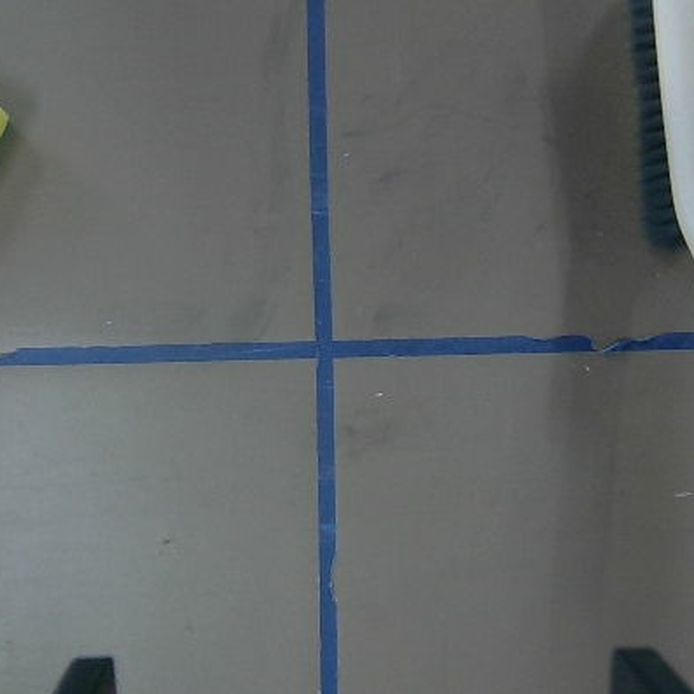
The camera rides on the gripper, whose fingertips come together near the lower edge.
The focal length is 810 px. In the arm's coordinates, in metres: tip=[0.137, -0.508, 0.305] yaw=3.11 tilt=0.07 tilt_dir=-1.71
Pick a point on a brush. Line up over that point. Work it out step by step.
Brush: pixel (686, 37)
Where the gripper would land: (318, 467)
Gap right in the image ≈ 0.184 m
Gap up in the image ≈ 0.220 m
Image right, in the arm's axes = (cos(yaw), sin(yaw)) = (cos(3.11), sin(3.11)) = (-1.000, 0.032)
Image up, in the arm's axes = (-sin(yaw), cos(yaw)) = (-0.032, -1.000)
Move = gap right × image right + gap up × image up = 0.184 × (-1.000, 0.032) + 0.220 × (-0.032, -1.000) = (-0.191, -0.214) m
Target = tip + move = (0.137, -0.508) + (-0.191, -0.214) = (-0.054, -0.722) m
Distance to move = √((-0.191)² + (-0.214)²) = 0.287 m
Lined up before the move (within 0.02 m)? 0.287 ≥ 0.02, so no
